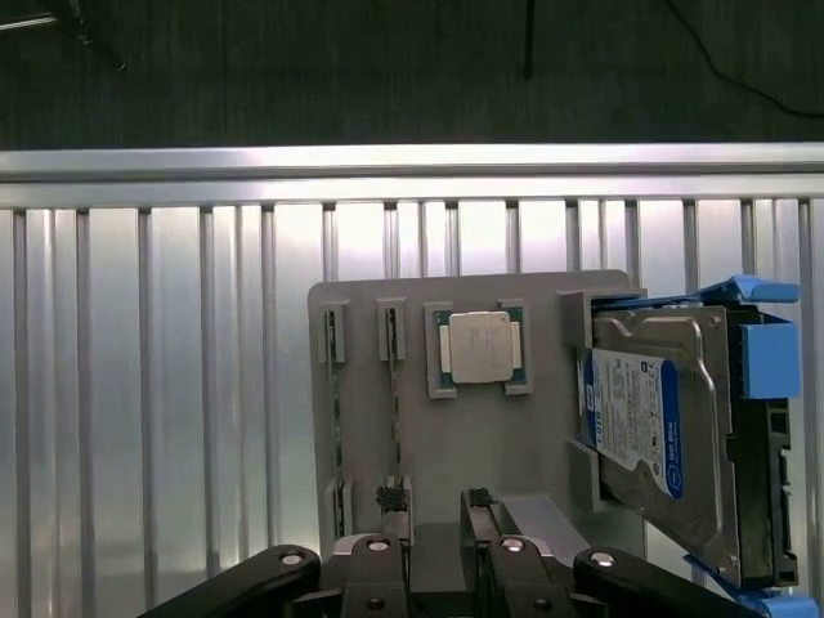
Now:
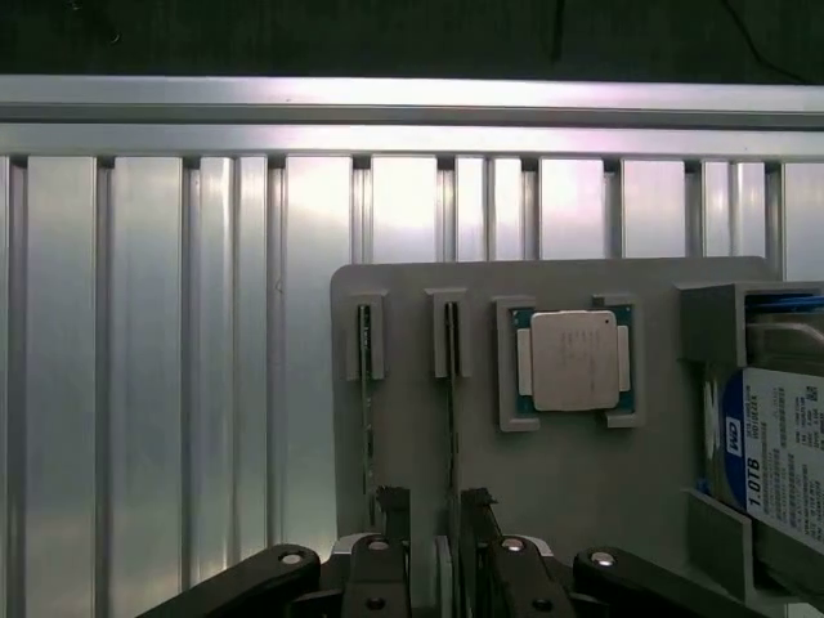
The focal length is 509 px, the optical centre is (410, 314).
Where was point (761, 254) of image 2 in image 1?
[622, 266]
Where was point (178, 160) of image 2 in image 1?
[196, 208]
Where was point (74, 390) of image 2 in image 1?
[125, 376]
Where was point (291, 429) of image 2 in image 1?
[282, 400]
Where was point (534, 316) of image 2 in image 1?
[451, 316]
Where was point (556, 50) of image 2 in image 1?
[528, 68]
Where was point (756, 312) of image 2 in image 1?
[599, 310]
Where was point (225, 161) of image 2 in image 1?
[231, 208]
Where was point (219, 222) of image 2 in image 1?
[227, 253]
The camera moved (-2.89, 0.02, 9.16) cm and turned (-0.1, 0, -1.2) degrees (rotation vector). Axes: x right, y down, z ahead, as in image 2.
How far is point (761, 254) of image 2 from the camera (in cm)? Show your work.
Same point in image 1: (622, 266)
Lens distortion: small
Without the rotation = (622, 266) rotated by (0.1, 0, 1.2) degrees = (623, 270)
Shift in x = 623 - 761 = -138 px
Pixels from centre = 623 - 410 = 213 px
Depth = (focal length * move right - pixels from centre * move ahead) / shift = (509 * (-2.89) - 213 * 9.16) / (-138) = (-1471.01 - 1951.08) / (-138) = -3422.09 / (-138) = 24.8 cm
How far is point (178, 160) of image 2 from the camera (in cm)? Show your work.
Same point in image 1: (196, 208)
Lens distortion: small
Without the rotation = (196, 208) rotated by (0.1, 0, 1.2) degrees = (198, 203)
Shift in y = 203 - 160 = 43 px
Pixels from centre = 203 - 314 = -111 px
Depth = (focal length * move down - pixels from centre * move ahead) / shift = (509 * 0.02 - (-111) * 9.16) / 43 = (10.18 - (-1016.76)) / 43 = 1026.94 / 43 = 23.9 cm
